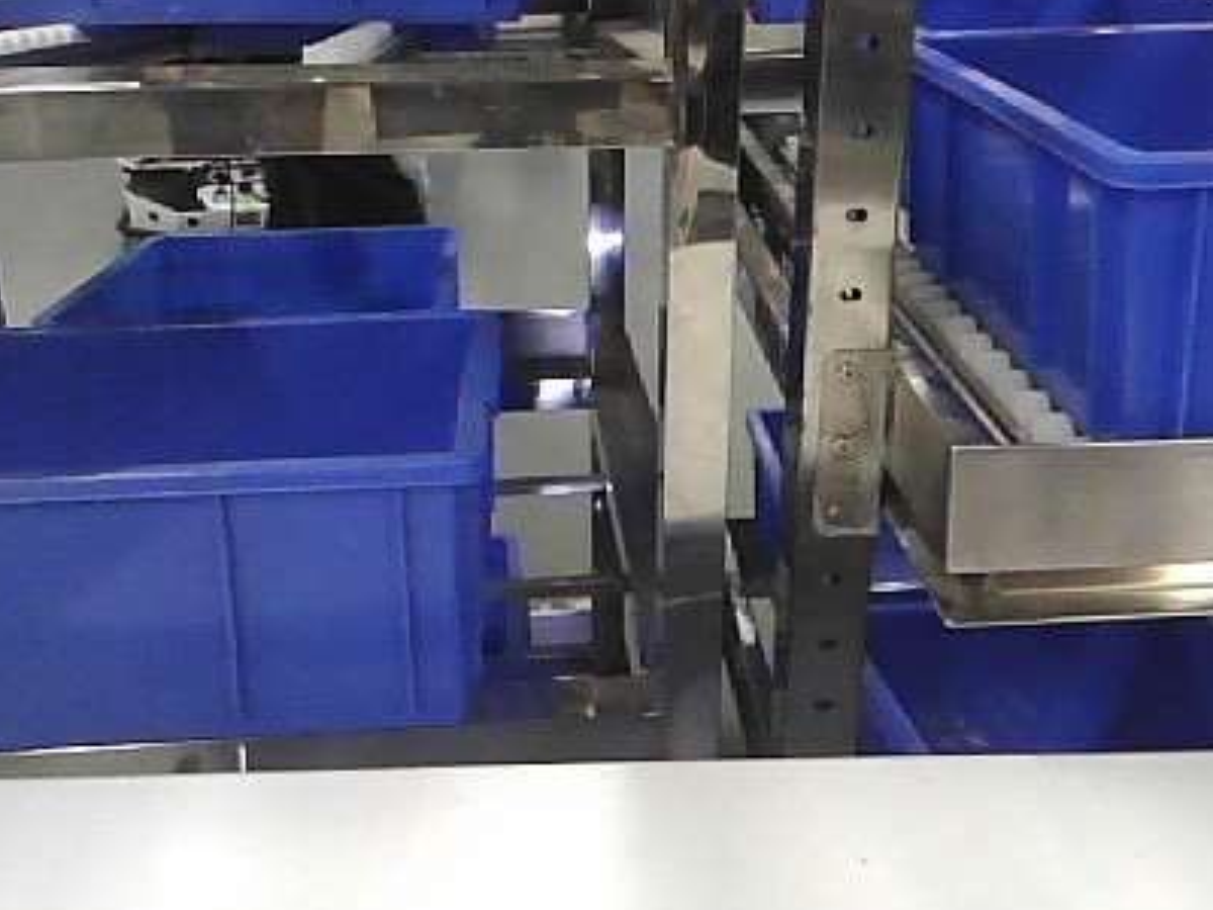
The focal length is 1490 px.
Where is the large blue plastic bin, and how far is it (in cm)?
(116, 529), 85.1 cm
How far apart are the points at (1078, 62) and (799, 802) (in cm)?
64.5
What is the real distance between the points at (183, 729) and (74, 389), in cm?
36.8
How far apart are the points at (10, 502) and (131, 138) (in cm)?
23.1
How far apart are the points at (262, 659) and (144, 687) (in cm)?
7.2
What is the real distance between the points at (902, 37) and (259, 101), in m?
0.33
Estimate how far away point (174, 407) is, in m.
1.17
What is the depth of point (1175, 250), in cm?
74.2
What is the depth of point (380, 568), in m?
0.87
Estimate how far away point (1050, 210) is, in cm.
85.0
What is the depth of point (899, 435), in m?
0.88
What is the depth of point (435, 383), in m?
1.17
